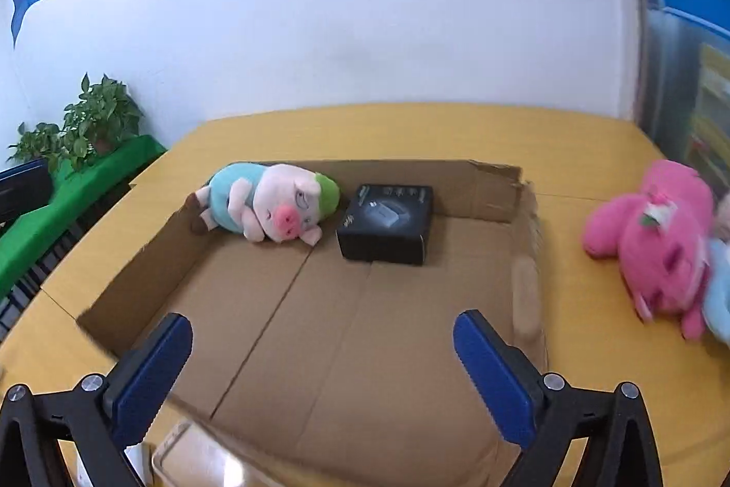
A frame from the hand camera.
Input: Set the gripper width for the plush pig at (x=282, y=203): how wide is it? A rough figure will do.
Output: Approximately 101mm
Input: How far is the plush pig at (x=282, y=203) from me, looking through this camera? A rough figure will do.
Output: Approximately 381mm
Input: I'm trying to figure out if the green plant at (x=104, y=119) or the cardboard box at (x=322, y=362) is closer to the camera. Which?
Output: The cardboard box
